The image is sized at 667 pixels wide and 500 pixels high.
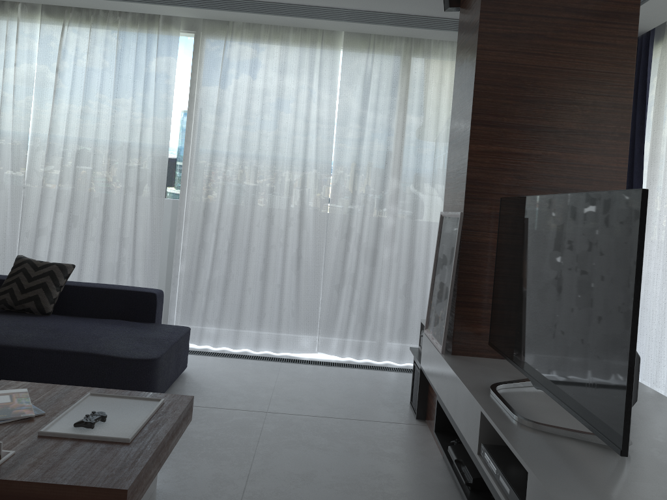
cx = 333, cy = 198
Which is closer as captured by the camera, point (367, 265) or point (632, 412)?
point (632, 412)

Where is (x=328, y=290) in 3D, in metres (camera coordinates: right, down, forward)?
(-0.04, 0.72, 4.51)

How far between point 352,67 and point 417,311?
199 cm

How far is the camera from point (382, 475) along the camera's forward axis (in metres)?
2.57

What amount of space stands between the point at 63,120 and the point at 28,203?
0.71 m

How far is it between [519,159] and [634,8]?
3.12 ft

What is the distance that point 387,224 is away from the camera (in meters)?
4.53

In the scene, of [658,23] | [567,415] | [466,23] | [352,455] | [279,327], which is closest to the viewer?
[567,415]

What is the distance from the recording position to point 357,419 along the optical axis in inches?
127

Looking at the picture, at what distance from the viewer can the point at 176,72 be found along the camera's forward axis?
4.67m

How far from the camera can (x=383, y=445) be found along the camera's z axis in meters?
2.90

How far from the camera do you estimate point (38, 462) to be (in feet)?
5.60

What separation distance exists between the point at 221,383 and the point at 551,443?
237 cm

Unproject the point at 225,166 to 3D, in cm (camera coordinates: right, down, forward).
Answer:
(-85, -25, 450)

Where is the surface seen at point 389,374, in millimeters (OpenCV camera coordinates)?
(410, 1283, 4191)

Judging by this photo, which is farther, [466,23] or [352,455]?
[466,23]

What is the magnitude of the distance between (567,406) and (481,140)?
4.54 ft

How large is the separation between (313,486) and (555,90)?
7.05 ft

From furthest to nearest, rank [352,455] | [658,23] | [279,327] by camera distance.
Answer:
[279,327] > [658,23] > [352,455]

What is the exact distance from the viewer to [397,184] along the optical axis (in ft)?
14.8

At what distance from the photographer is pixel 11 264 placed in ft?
14.8

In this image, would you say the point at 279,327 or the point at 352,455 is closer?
the point at 352,455

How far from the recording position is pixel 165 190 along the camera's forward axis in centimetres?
454
